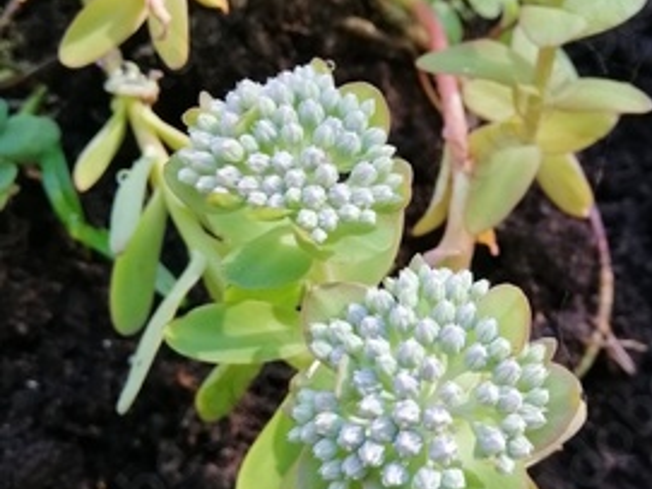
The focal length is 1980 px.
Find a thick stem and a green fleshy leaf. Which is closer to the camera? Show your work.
Thick stem: pixel (451, 112), depth ≈ 49.6 cm
Green fleshy leaf: pixel (157, 331), depth ≈ 43.8 cm
Depths: 43.8 < 49.6
Closer: green fleshy leaf
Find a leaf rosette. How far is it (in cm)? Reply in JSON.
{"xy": [427, 401], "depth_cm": 36.9}
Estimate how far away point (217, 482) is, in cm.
47.3
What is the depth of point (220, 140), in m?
0.391
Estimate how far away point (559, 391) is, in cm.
38.2
